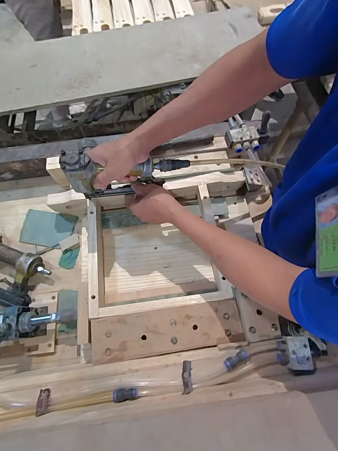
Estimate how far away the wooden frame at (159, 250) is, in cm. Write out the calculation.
Opposite edges: (89, 285), (230, 285)
Real size: about 32.3 cm
Size in the image = 230 - 89 = 141 px
Focal length: about 230 px
Depth = focal length * real size / size in the image = 230 * 32.3 / 141 = 52.7 cm
